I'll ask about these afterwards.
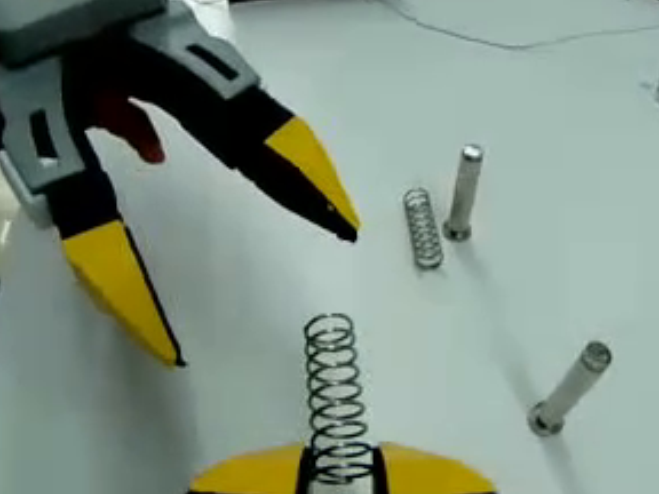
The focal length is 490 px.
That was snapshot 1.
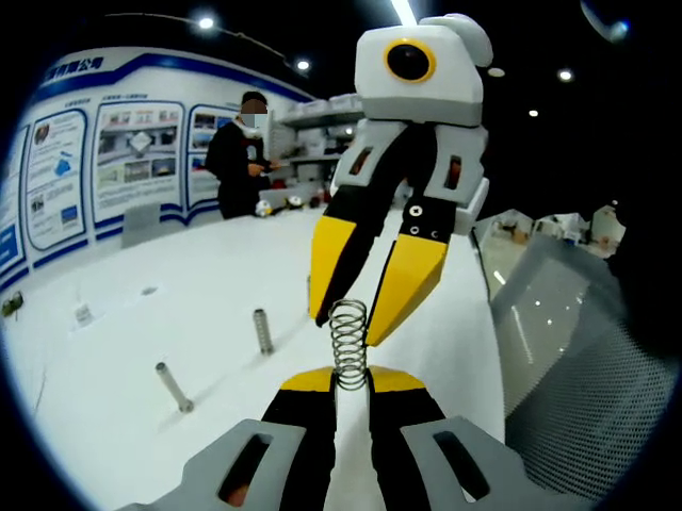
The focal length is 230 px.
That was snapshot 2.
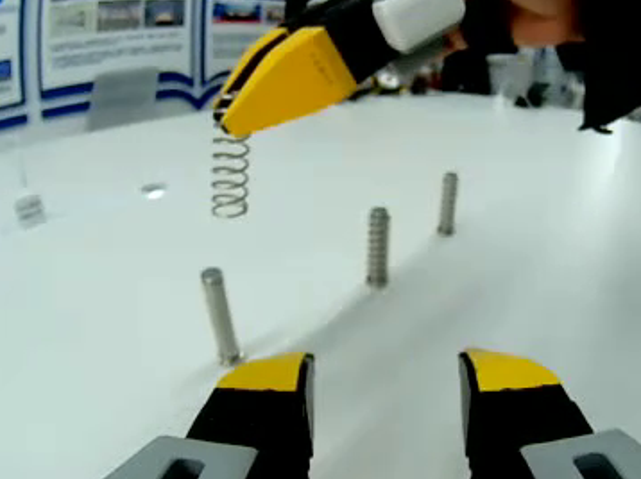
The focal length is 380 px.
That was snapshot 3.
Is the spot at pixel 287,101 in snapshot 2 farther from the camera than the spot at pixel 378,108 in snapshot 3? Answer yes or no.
yes

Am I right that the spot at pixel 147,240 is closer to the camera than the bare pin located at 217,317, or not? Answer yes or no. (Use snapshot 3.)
no

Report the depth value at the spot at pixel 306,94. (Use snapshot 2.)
285.4 centimetres

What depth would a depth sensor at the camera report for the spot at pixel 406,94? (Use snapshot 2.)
9.7 centimetres

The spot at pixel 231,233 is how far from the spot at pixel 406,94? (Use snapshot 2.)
84.3 centimetres

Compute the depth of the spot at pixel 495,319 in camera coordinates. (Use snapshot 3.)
22.7 centimetres

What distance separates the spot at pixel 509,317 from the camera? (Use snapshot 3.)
22.6 centimetres

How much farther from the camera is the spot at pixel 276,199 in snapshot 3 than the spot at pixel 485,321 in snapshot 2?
12.8 centimetres

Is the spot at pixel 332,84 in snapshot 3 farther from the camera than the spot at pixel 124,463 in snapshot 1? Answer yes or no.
no

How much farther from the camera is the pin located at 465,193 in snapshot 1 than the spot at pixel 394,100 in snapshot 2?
14.0 centimetres

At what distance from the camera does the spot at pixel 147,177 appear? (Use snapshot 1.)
31.3 centimetres

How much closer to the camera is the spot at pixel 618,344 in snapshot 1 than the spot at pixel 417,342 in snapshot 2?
5.3 centimetres

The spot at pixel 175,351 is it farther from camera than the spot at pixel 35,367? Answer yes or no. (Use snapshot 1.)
no

